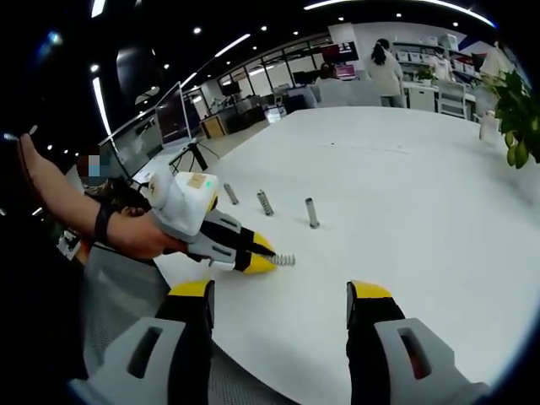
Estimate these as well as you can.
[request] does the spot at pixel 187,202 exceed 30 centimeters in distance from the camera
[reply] no
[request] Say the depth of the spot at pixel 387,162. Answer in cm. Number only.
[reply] 38.4
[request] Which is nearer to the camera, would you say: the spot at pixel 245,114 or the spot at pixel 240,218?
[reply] spot at pixel 240,218
